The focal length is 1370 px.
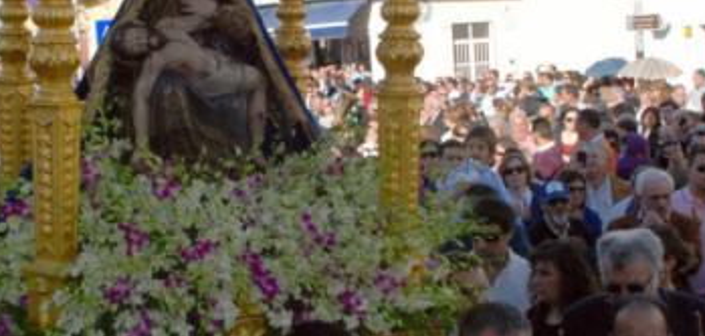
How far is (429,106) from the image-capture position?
18.0m

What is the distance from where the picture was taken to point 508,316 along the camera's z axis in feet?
14.8

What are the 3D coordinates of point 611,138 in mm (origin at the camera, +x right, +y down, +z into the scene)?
(2433, -281, 13133)

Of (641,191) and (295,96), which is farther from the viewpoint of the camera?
(641,191)

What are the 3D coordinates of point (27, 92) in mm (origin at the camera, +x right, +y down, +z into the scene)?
(-1524, -354, 6302)

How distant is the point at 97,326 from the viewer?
15.0 feet

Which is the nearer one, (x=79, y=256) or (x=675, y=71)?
(x=79, y=256)

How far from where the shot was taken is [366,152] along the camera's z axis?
21.9 feet

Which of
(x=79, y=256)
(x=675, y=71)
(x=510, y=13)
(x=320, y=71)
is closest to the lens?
(x=79, y=256)

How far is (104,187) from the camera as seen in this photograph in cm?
503

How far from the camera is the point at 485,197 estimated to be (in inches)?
280

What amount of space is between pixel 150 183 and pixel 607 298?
1.82 metres

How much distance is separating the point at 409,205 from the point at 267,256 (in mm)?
731

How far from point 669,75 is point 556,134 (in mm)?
7029

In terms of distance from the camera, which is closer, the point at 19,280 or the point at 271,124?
the point at 19,280

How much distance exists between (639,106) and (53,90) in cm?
1427

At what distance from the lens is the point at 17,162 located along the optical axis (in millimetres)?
6295

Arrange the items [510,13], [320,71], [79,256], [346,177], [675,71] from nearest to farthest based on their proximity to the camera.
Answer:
[79,256] < [346,177] < [675,71] < [320,71] < [510,13]

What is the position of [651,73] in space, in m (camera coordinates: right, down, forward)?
(4.18, -1.33, 19.54)

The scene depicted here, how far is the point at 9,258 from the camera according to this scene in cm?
486

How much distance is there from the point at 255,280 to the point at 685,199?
180 inches

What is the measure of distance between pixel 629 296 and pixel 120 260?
1.81 meters

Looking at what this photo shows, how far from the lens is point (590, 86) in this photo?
19.4 metres
